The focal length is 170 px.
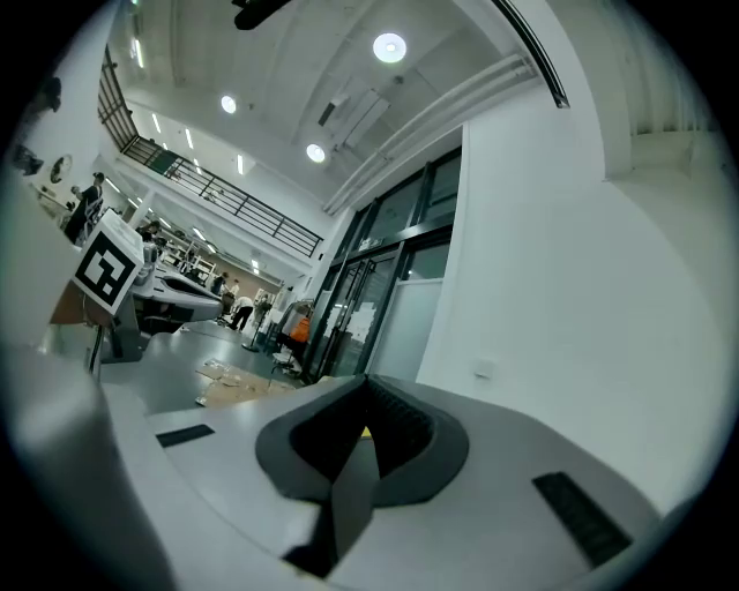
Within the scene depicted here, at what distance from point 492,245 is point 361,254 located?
231.3 cm

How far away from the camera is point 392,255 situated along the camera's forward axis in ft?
7.929

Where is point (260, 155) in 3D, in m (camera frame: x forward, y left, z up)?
(3.778, 3.139, 3.945)

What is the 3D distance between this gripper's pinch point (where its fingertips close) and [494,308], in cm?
99.3

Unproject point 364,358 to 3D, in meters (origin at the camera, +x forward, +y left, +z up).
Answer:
(1.847, 0.051, -0.741)

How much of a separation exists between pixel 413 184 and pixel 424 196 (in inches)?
32.90

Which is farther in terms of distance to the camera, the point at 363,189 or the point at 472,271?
the point at 363,189

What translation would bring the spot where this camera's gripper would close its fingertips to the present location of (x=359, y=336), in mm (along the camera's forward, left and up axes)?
(2075, 111, -525)

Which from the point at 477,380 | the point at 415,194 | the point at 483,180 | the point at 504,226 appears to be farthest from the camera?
the point at 415,194

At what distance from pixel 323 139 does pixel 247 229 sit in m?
3.152

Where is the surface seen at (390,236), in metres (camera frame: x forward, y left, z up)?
(2.503, -0.325, 0.822)

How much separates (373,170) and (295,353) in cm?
447.9

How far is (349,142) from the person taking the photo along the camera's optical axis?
3.408 m

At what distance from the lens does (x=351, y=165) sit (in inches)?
161.96

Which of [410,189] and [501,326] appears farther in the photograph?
[410,189]

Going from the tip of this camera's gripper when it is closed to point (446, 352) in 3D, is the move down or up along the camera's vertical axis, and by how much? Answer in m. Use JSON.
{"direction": "down", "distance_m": 0.306}

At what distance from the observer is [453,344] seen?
928 millimetres

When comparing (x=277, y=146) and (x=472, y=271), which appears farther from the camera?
(x=277, y=146)

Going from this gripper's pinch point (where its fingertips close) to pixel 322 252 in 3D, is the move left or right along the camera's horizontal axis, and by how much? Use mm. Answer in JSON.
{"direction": "left", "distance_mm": 1264}

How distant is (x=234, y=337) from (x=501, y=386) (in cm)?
496.4

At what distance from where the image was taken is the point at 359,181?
13.298 ft

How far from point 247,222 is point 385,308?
15.155ft

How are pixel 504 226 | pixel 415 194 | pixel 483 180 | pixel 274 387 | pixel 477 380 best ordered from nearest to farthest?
1. pixel 477 380
2. pixel 504 226
3. pixel 483 180
4. pixel 274 387
5. pixel 415 194

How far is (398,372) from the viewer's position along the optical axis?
151.4 cm

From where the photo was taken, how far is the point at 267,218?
4.494 metres

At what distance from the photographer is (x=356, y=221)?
470.2 centimetres

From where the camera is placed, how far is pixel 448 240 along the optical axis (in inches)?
70.27
